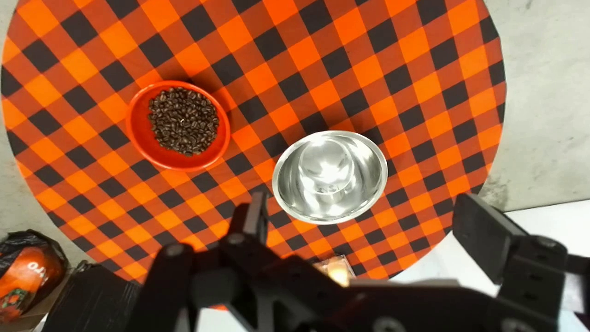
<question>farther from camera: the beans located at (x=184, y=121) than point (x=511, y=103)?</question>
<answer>No.</answer>
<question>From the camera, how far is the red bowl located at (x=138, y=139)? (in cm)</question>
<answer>About 58.1 cm.</answer>
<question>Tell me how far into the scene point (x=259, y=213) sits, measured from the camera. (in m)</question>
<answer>About 0.135 m.</answer>
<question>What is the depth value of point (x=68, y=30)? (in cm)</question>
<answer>About 50.2 cm.</answer>
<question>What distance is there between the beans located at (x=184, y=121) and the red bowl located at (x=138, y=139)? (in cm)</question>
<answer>About 8.3 cm.</answer>
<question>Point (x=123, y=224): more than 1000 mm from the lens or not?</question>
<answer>No.</answer>
